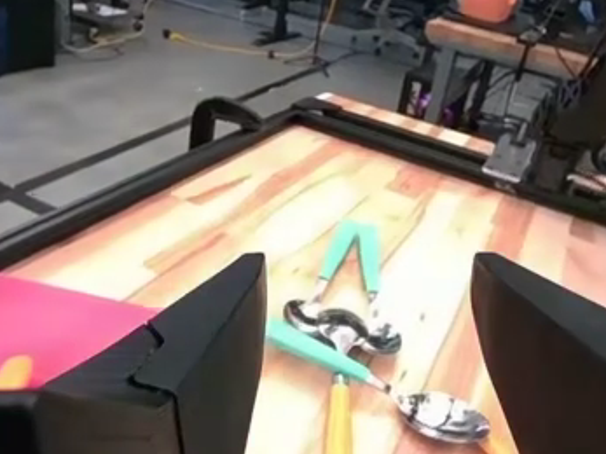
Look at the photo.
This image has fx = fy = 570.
**how much to nudge the hand left or right for the turquoise handle at <289, 339>
In centimeters, please.**
left: 3.1 cm

**Quick check: fingertips to the turquoise handle at <289, 339>, along the approach axis, how far, in centimeters?**
about 24.8 cm

